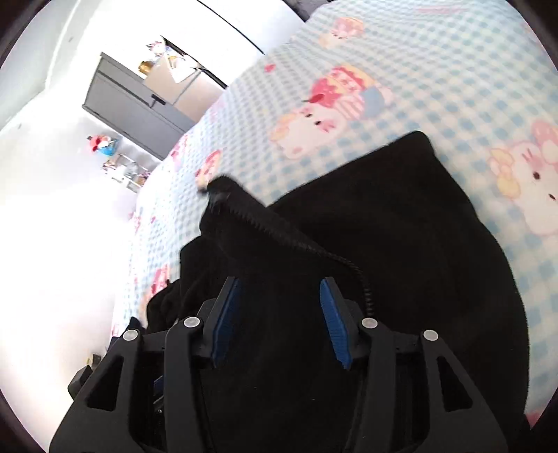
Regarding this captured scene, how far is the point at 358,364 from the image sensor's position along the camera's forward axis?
6.3 cm

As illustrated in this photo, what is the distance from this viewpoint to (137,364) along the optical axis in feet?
0.167

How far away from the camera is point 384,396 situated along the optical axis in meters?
0.042

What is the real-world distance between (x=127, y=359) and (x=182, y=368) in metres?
0.023

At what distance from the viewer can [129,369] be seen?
0.152ft

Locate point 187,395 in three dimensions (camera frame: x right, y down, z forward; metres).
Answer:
(-0.026, 0.045, 0.042)

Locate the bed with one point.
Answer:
[436, 70]

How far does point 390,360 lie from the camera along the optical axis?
5.6cm

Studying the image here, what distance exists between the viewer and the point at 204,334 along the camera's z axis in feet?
0.238

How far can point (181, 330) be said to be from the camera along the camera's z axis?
2.72 inches

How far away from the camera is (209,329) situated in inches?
2.92

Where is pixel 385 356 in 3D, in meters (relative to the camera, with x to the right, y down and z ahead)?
(0.036, 0.043, 0.057)
